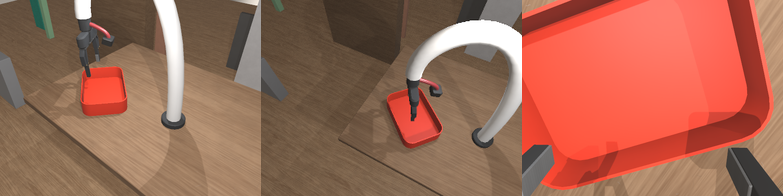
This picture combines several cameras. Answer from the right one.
**Question:** Say how far the bin at 639,83 is from the point at 778,116. (Unit: inches)
**Answer:** 7.0

**Question:** What's the depth to the bin at 639,83 in inches?
**Answer:** 10.3

**Question:** Would you say the point at 627,98 sits under 21 in away from the camera? True or false?
**Answer:** True

**Question:** Let me know whether the point at 751,63 is farther from the camera than 20 in. True or false?
**Answer:** False

**Question:** Quick one: depth of the point at 560,147 in inches?
**Answer:** 11.3

**Question:** How far back from the lens is the point at 598,41 in inches?
**Answer:** 9.8

**Question:** Estimate the camera's range to the point at 725,169. (Unit: inches)
**Answer:** 11.4

